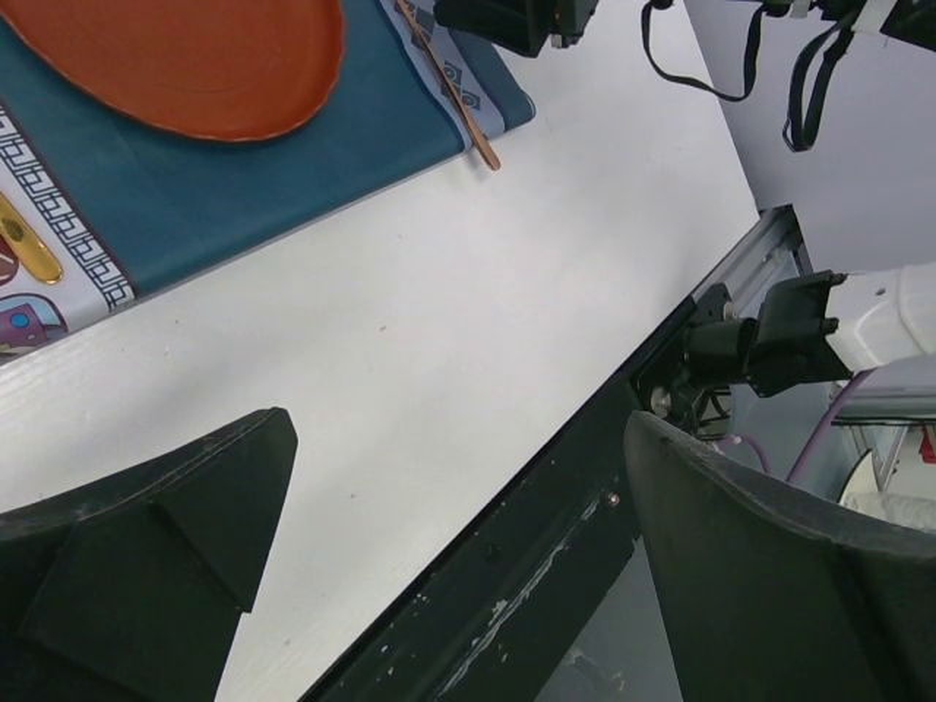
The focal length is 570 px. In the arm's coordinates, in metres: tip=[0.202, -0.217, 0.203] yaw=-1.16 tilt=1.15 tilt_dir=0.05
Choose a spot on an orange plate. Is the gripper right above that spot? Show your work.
Orange plate: pixel (206, 69)
Spot straight below the gripper: (240, 424)
Error right in the picture ≈ -0.032 m
Error up in the picture ≈ 0.189 m
Picture right, in the arm's axes = (cos(yaw), sin(yaw)) = (cos(-1.16), sin(-1.16)) = (0.399, -0.917)
Picture up, in the arm's axes = (-sin(yaw), cos(yaw)) = (0.917, 0.399)
Move = error right × picture right + error up × picture up = -0.032 × (0.399, -0.917) + 0.189 × (0.917, 0.399) = (0.161, 0.105) m
Target = tip + move = (0.202, -0.217) + (0.161, 0.105) = (0.363, -0.112) m
Distance to move = √(0.161² + 0.105²) = 0.192 m
Lined up (within 0.02 m)? 0.192 ≥ 0.02, so no
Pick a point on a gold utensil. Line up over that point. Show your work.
Gold utensil: pixel (483, 145)
Spot straight below the gripper: (240, 424)
Error right in the picture ≈ 0.148 m
Error up in the picture ≈ 0.200 m
Picture right, in the arm's axes = (cos(yaw), sin(yaw)) = (cos(-1.16), sin(-1.16)) = (0.399, -0.917)
Picture up, in the arm's axes = (-sin(yaw), cos(yaw)) = (0.917, 0.399)
Move = error right × picture right + error up × picture up = 0.148 × (0.399, -0.917) + 0.200 × (0.917, 0.399) = (0.242, -0.056) m
Target = tip + move = (0.202, -0.217) + (0.242, -0.056) = (0.444, -0.273) m
Distance to move = √(0.242² + (-0.056)²) = 0.248 m
Lined up before moving (within 0.02 m)? 0.248 ≥ 0.02, so no
